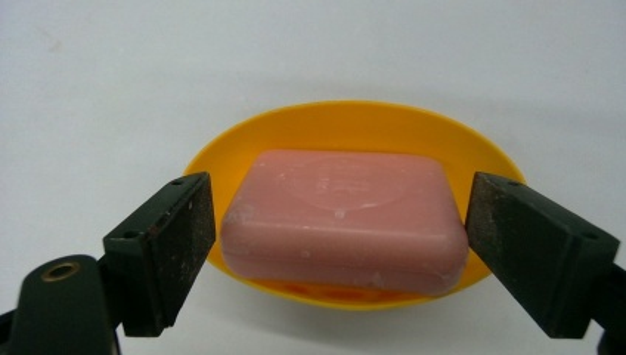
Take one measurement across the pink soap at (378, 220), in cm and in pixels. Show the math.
Physical size ≈ 6.4 cm
Endpoints: (229, 207), (463, 228)
Size in pixels = sqrt((463 - 229)^2 + (228 - 207)^2) = 235 px
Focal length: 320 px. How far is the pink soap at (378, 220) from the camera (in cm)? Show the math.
Depth = focal length * physical size / size in pixels = 320 * 6.4 / 235 = 8.7 cm
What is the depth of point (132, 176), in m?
0.191
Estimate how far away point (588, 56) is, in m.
0.184
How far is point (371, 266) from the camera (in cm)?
9.6
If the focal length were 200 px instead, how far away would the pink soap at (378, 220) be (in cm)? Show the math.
Depth = focal length * physical size / size in pixels = 200 * 6.4 / 235 = 5.4 cm
